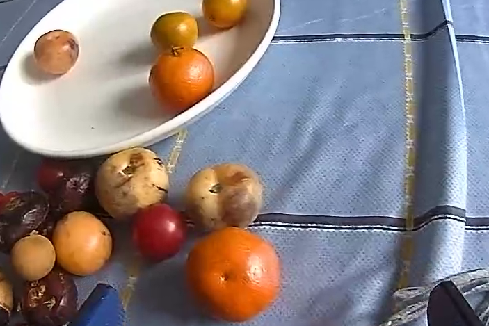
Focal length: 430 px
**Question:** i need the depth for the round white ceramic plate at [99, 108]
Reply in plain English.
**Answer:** The round white ceramic plate at [99, 108] lies at roughly 32.0 cm from the camera.

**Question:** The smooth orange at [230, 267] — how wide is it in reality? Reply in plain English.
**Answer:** For the smooth orange at [230, 267], the width is 4.5 cm.

